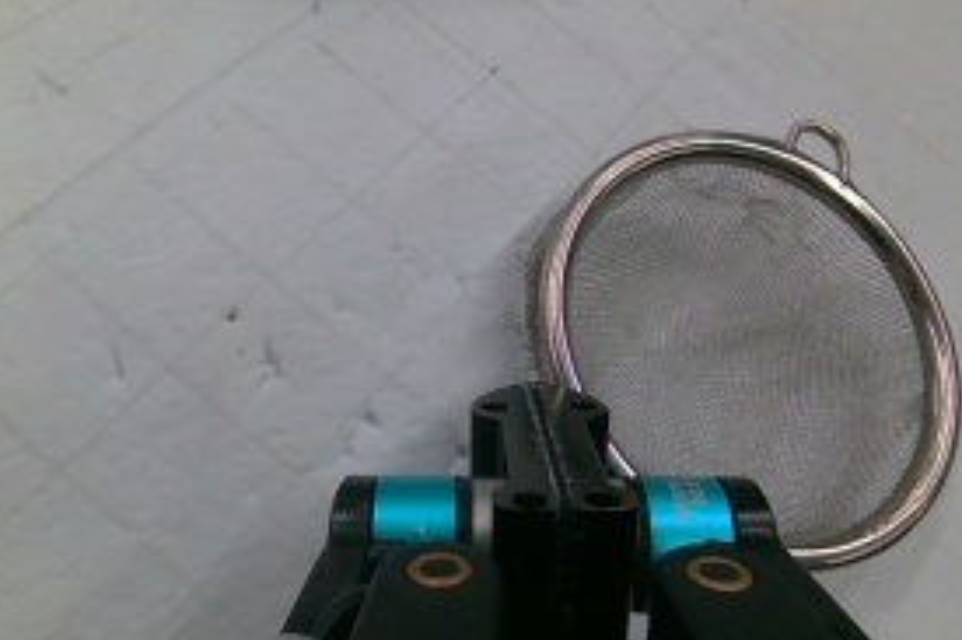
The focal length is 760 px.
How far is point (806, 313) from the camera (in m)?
0.136
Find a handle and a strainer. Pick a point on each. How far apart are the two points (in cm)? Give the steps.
Handle: pixel (809, 127), depth ~ 15.1 cm
Strainer: pixel (739, 313), depth ~ 13.2 cm
Offset across the image ~ 4.5 cm
Depth offset = 15.1 - 13.2 = 1.9 cm
Total distance = sqrt(offset across the image**2 + depth offset**2) = sqrt(4.5**2 + 1.9**2) = 4.9 cm
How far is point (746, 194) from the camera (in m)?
0.132
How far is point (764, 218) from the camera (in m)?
0.134
